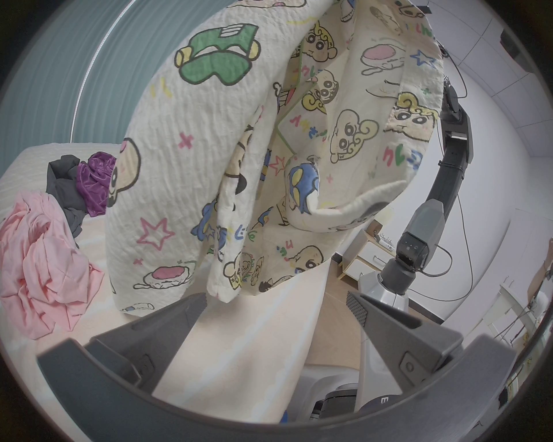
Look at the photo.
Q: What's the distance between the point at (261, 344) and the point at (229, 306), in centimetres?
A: 8.4cm
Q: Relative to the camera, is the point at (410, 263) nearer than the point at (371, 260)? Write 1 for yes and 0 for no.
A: 1
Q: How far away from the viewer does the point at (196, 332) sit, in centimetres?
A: 16.6cm
